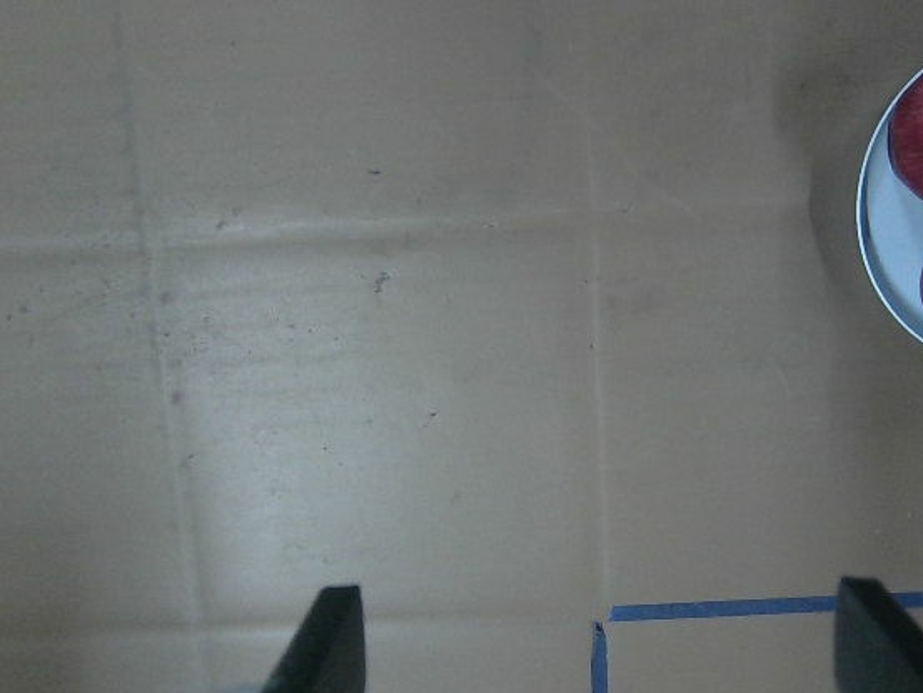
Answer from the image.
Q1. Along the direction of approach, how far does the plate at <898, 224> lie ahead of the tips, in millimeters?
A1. 276

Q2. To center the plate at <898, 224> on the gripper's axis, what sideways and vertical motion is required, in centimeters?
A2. 18.7 to the right; 8.6 up

